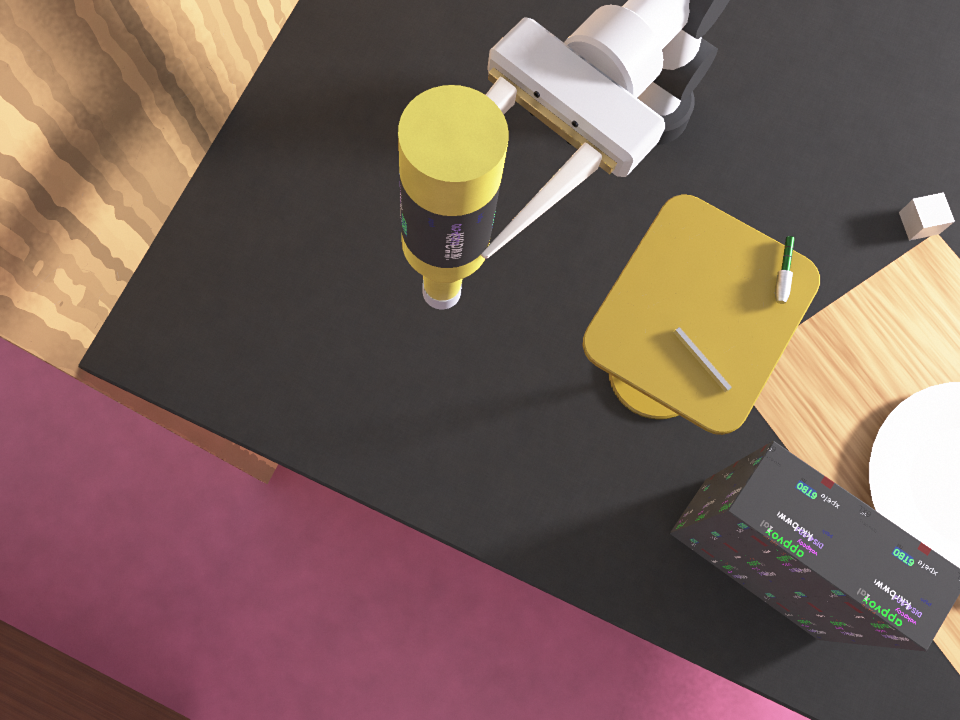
### Compared with the box at (819, 553), is the point at (806, 611) closer to the camera?
nope

### How far does the camera sit from the plug at (785, 273)?
67.8 cm

### Depth of the block at (926, 216) from the viewer?
87.4 cm

### Give me the depth of the bottle at (449, 185).
48.5 cm

